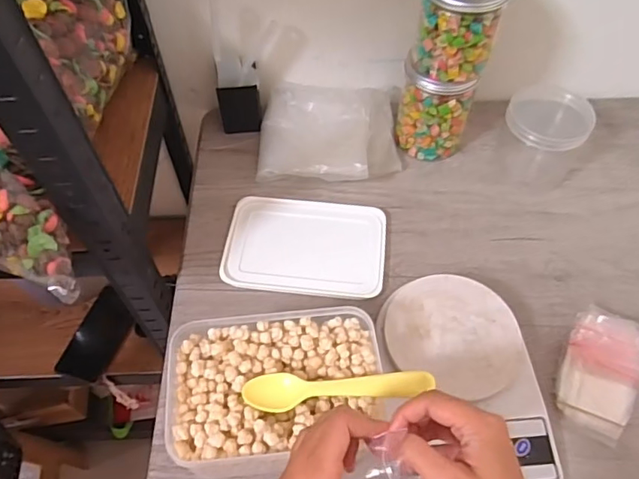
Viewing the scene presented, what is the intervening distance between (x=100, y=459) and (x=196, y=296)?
851 millimetres

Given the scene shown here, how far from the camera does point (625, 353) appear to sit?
1.664 feet

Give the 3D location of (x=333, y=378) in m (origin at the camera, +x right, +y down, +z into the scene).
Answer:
(0.012, 0.121, 0.449)

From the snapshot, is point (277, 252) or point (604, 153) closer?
point (277, 252)

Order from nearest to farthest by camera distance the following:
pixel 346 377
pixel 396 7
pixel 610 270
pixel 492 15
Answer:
pixel 346 377 < pixel 492 15 < pixel 610 270 < pixel 396 7

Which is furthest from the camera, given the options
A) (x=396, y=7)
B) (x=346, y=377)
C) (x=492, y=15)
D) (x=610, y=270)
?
(x=396, y=7)

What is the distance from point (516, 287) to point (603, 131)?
12.58 inches

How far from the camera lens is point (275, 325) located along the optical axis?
0.477m

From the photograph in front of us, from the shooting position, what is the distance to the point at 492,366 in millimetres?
504

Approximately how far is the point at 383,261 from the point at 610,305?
257mm

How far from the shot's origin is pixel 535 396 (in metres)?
0.498

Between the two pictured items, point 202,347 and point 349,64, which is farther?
point 349,64

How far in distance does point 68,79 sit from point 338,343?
1.166 ft

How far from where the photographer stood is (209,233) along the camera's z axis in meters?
0.637

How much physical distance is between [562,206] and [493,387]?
28.3 cm

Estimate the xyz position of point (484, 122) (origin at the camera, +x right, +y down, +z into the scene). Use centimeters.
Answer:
(23.6, -16.7, 74.9)

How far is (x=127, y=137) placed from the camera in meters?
0.611

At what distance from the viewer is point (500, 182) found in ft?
2.243

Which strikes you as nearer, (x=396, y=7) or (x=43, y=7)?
(x=43, y=7)

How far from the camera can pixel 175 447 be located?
0.414 m

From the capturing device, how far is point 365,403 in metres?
0.442

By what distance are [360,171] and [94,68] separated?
0.314m

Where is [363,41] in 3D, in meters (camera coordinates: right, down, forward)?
(0.059, -0.269, 0.708)
